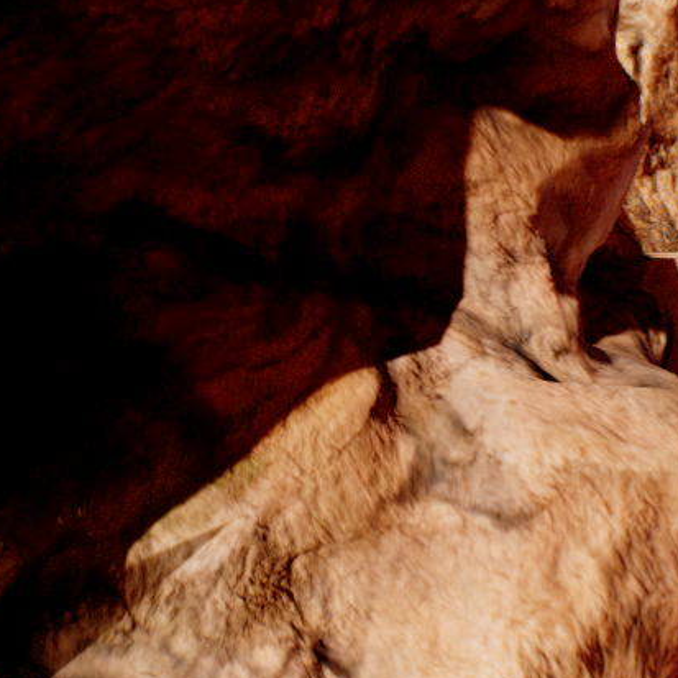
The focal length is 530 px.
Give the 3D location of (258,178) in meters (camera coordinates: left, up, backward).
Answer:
(0.62, 1.24, -3.87)

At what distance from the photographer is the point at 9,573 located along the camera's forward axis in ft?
7.76

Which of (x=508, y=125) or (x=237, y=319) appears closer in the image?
(x=237, y=319)

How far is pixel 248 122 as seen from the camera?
377 cm

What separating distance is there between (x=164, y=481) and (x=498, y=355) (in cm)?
270

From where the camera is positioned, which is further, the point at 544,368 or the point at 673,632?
the point at 544,368

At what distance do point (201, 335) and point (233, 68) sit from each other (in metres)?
2.02

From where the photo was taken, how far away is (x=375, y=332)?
3.88 m

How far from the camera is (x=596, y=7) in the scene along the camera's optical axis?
562cm

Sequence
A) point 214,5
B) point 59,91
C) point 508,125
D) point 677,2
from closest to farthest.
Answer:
point 59,91, point 214,5, point 508,125, point 677,2

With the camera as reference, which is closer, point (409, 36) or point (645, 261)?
point (409, 36)

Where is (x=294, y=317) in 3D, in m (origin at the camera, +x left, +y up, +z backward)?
(0.31, 0.15, -3.51)

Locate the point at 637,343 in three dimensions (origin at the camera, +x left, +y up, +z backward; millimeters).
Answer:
(-3679, 4, -7261)

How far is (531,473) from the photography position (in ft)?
12.2

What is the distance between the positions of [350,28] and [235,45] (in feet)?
3.51

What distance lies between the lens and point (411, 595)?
333 cm

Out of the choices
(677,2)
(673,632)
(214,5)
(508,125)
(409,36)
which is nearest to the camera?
(214,5)

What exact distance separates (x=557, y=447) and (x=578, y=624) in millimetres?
975

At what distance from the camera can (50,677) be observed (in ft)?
8.80

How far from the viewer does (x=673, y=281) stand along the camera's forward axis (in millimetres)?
12298

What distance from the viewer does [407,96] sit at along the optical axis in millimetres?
4663

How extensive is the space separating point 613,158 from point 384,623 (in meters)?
5.19

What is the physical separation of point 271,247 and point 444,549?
89.8 inches
